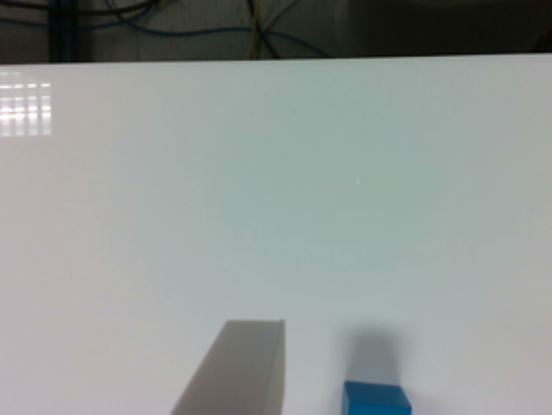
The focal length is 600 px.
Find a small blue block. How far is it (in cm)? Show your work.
Pixel: (365, 400)
Edge pixels: (345, 398), (406, 398)
Size in the image = 406 − 345 = 61 px
True size ≈ 3.0 cm
Distance from the camera = focal length × true size ÷ size in the image = 600 × 3.0 ÷ 61 = 29.5 cm
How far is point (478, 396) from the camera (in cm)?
30.6
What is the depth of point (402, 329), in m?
0.305
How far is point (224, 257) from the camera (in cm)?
30.4
